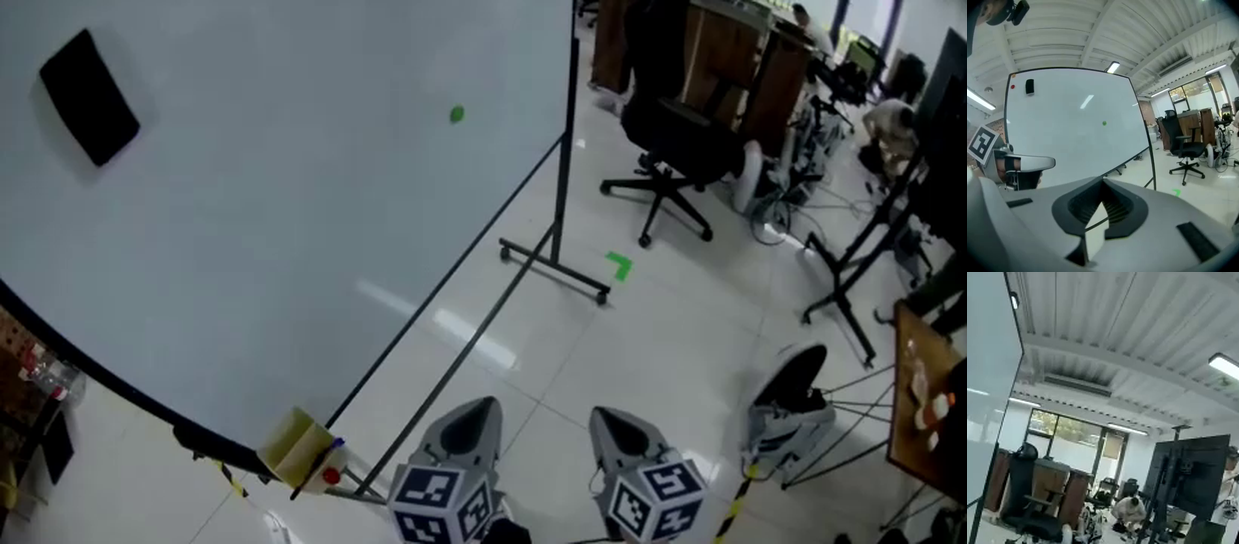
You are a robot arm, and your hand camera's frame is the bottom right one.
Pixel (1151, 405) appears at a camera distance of 15.7 ft.
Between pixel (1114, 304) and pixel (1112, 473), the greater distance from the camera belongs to pixel (1112, 473).
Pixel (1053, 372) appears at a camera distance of 13.3 ft.
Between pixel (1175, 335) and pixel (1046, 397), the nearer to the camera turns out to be pixel (1175, 335).
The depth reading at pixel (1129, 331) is 8.6 ft.
